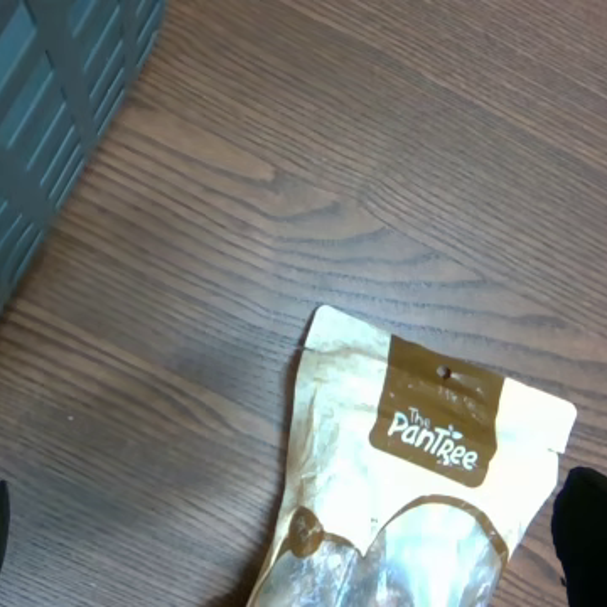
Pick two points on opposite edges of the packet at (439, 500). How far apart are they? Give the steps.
Physical span ≈ 13.2 cm
Endpoints: (289, 456), (525, 526)
Span in pixels = √((525 - 289)² + (526 - 456)²) = 246 px
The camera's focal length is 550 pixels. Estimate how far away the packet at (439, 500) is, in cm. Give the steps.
Distance = focal length × physical span / span in pixels = 550 × 13.2 / 246 = 29.5 cm
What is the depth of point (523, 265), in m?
0.31
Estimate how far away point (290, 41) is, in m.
0.30
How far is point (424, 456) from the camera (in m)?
0.28
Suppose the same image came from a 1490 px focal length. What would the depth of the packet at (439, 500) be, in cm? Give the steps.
Distance = focal length × physical span / span in pixels = 1490 × 13.2 / 246 = 80.0 cm
